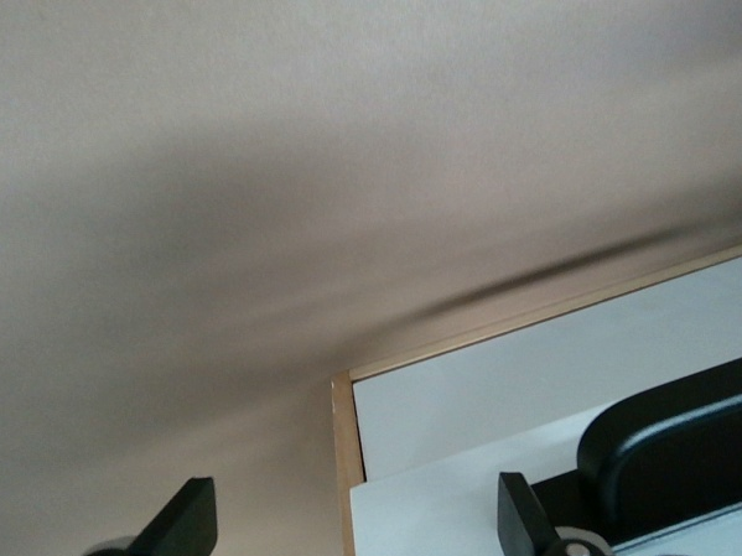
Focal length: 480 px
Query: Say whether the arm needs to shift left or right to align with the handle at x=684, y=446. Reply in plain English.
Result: The handle at x=684, y=446 is positioned to the gripper's right.
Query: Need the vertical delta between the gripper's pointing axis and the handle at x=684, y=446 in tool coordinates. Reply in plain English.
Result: To line the gripper up with the handle at x=684, y=446 in its own frame, it must move 2.2 cm up.
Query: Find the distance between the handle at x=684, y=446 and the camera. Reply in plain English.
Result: The range from the camera to the handle at x=684, y=446 is 14.1 cm.
